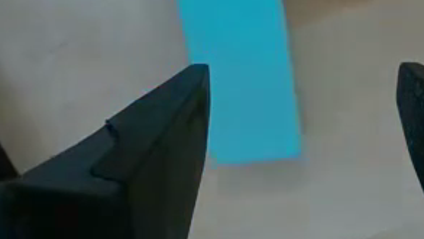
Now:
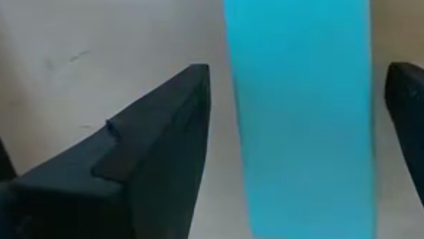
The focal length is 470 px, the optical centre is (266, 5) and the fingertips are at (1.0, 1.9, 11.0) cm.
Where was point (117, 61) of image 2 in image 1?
[91, 50]
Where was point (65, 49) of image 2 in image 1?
[44, 45]
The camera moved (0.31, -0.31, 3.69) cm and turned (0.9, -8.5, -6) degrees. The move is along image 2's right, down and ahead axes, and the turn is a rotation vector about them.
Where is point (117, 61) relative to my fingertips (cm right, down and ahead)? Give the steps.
Same point in image 1: (91, 50)
Lens distortion: small
With the camera's turn undone = (91, 50) rotated by (-0.9, 8.5, 6) degrees = (163, 41)
Disparity in x = 163 - 117 = 46 px
Pixels from centre = 163 - 266 = -103 px
Depth = (focal length × move right - pixels from centre × move ahead) / disparity = (470 × 0.31 - (-103) × 3.69) / 46 = (145.7 - (-380.07)) / 46 = 525.77 / 46 = 11.4 cm
Right of the camera = (x - centre x) × depth / focal length = (117 - 266) × 11.4 / 470 = -3.6 cm
Down from the camera = (y - centre y) × depth / focal length = (61 - 5) × 11.4 / 470 = 1.4 cm
Offset = (right, down, depth) - fingertips = (-3.6, 1.4, 11.4) - (1.0, 1.9, 11.0) = (-4.6, -0.5, 0.4) cm
Would closing now pinch that exact spot? maybe
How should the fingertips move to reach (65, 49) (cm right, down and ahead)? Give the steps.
Same point in image 1: (44, 45)
Lens distortion: small
With the camera's turn undone = (44, 45) rotated by (-0.9, 8.5, 6) degrees = (121, 31)
Disparity in x = 121 - 65 = 56 px
Pixels from centre = 121 - 266 = -145 px
Depth = (focal length × move right - pixels from centre × move ahead) / disparity = (470 × 0.31 - (-145) × 3.69) / 56 = (145.7 - (-535.05)) / 56 = 680.75 / 56 = 12.2 cm
Right of the camera = (x - centre x) × depth / focal length = (65 - 266) × 12.2 / 470 = -5.2 cm
Down from the camera = (y - centre y) × depth / focal length = (49 - 5) × 12.2 / 470 = 1.1 cm
Offset = (right, down, depth) - fingertips = (-5.2, 1.1, 12.2) - (1.0, 1.9, 11.0) = (-6.2, -0.8, 1.2) cm
Would closing now pinch that exact spot? no
